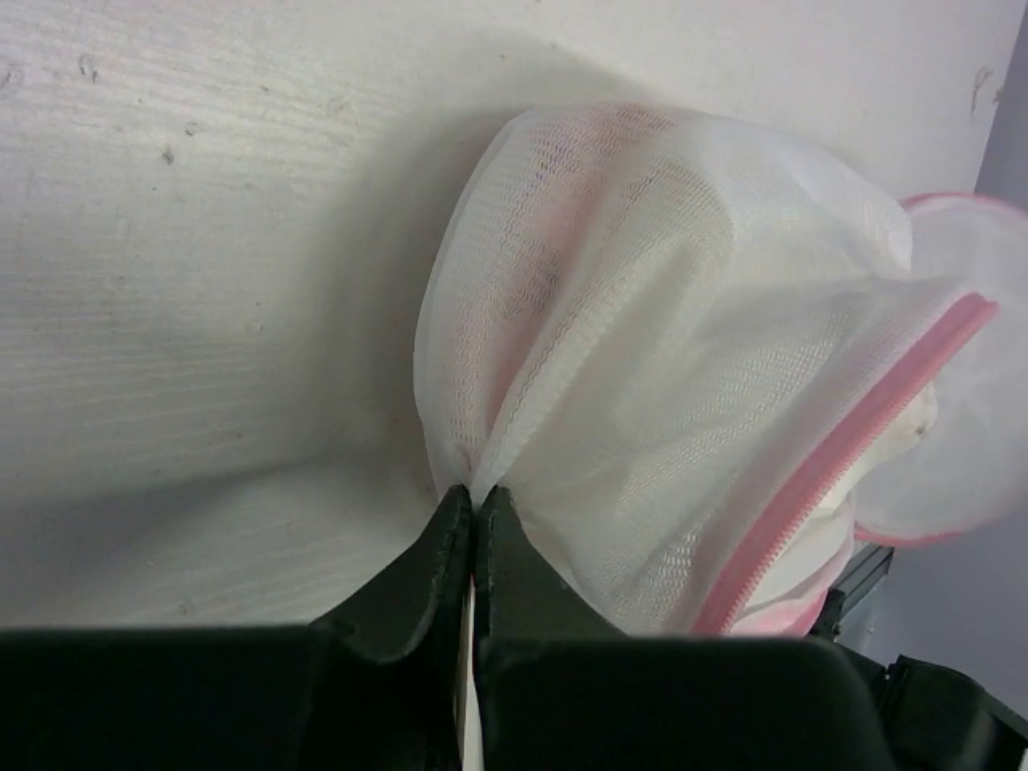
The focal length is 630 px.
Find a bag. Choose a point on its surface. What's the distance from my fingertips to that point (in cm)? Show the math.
Where the fingertips would meet: pixel (489, 494), depth ≈ 14.8 cm
Bag: pixel (677, 325), depth ≈ 14.3 cm
Ahead = object depth − fingertip depth = 14.3 − 14.8 = -0.5 cm
Right of the fingertips ≈ 4.3 cm
Down from the fingertips ≈ -3.9 cm
Distance = √(ahead² + right² + down²) = √((-0.5)² + 4.3² + (-3.9)²) = 5.8 cm
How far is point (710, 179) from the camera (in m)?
0.141
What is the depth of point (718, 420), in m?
0.142
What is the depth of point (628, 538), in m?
0.140
